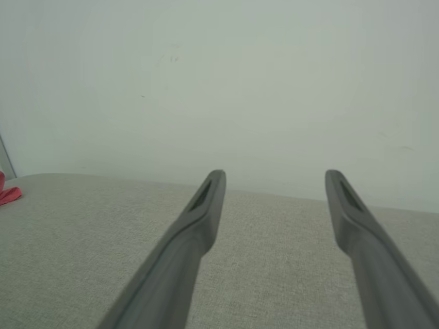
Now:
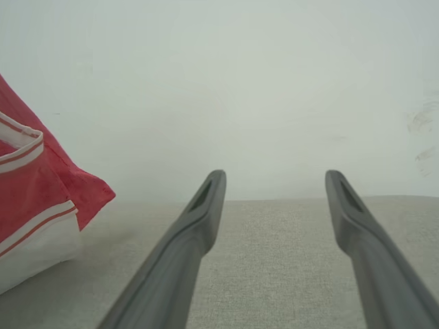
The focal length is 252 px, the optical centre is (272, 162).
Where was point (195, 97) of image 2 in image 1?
[267, 96]
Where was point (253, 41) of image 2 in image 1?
[332, 47]
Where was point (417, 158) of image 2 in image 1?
out of view
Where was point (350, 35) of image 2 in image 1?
[433, 46]
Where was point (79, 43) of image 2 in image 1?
[170, 39]
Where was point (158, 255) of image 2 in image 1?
on the gripper
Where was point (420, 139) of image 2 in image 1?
out of view
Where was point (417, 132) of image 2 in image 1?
out of view
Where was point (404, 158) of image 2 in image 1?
out of view
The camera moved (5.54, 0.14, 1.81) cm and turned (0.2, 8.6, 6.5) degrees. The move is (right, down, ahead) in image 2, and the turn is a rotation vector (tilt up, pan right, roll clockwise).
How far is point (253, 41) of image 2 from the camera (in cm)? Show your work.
In image 1: (332, 47)
Lens distortion: small
Corrected for the turn = (332, 47) rotated by (-0.2, -8.6, -6.5) degrees = (280, 47)
Disparity in x = 280 − 253 = 27 px
Pixels from centre = 280 − 272 = 8 px
Depth = (focal length × move right − pixels from centre × move ahead) / disparity = (252 × 5.54 − 8 × 1.81) / 27 = (1396.08 − 14.48) / 27 = 1381.6 / 27 = 51.2 cm
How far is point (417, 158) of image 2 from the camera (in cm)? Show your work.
In image 1: out of view, so can't triangulate
Depth by eye ≈ 59.6 cm
